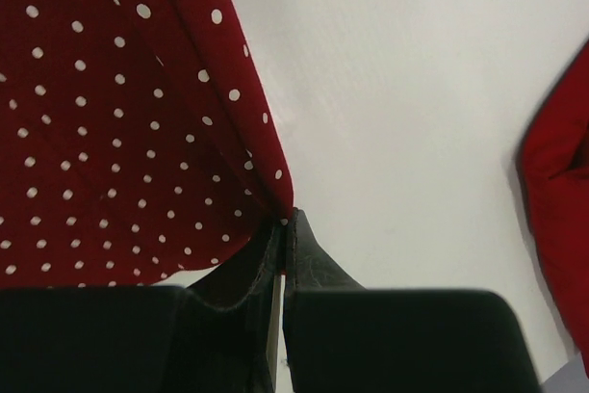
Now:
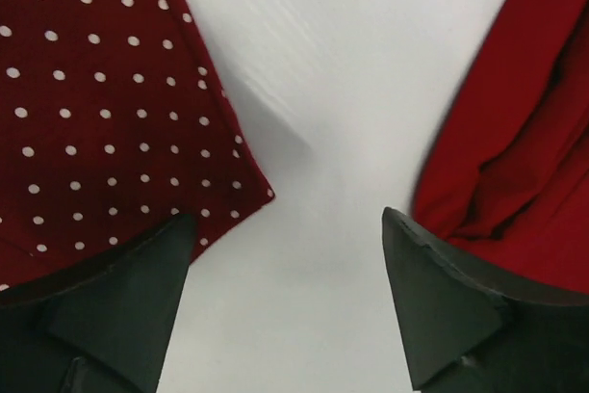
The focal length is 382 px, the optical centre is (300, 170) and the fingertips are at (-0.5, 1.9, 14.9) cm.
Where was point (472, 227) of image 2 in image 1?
[579, 170]
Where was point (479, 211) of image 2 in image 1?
[586, 158]
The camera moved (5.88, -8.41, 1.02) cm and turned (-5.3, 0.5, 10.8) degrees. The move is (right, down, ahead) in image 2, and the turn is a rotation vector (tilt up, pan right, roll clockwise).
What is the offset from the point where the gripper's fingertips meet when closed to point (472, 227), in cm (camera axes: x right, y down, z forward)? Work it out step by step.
In image 1: (579, 170)
Lens distortion: small
Corrected for the turn = (579, 170) rotated by (5.3, -0.5, -10.8) degrees = (569, 83)
Parallax in y = 83 − 227 = -144 px
Pixels from centre = 83 − 170 = -87 px
Depth = (focal length × move down − pixels from centre × move ahead) ÷ parallax = (382 × (-8.41) − (-87) × 1.02) ÷ (-144) = (-3212.62 − (-88.74)) ÷ (-144) = -3123.88 ÷ (-144) = 21.7 cm
Right of the camera = (x − centre x) × depth ÷ focal length = (472 − 300) × 21.7 ÷ 382 = 9.8 cm
Down from the camera = (y − centre y) × depth ÷ focal length = (227 − 170) × 21.7 ÷ 382 = 3.2 cm
From the fingertips = (right, down, depth) − fingertips = (9.8, 3.2, 21.7) − (-0.5, 1.9, 14.9) = (10.3, 1.3, 6.8) cm
Between the fingers? no
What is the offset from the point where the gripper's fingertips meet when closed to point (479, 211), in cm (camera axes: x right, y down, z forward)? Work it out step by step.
In image 1: (586, 158)
Lens distortion: small
Corrected for the turn = (586, 158) rotated by (5.3, -0.5, -10.8) degrees = (574, 69)
Parallax in y = 69 − 211 = -142 px
Pixels from centre = 69 − 170 = -101 px
Depth = (focal length × move down − pixels from centre × move ahead) ÷ parallax = (382 × (-8.41) − (-101) × 1.02) ÷ (-142) = (-3212.62 − (-103.02)) ÷ (-142) = -3109.6 ÷ (-142) = 21.9 cm
Right of the camera = (x − centre x) × depth ÷ focal length = (479 − 300) × 21.9 ÷ 382 = 10.3 cm
Down from the camera = (y − centre y) × depth ÷ focal length = (211 − 170) × 21.9 ÷ 382 = 2.4 cm
From the fingertips = (right, down, depth) − fingertips = (10.3, 2.4, 21.9) − (-0.5, 1.9, 14.9) = (10.8, 0.5, 7.0) cm
Between the fingers? no
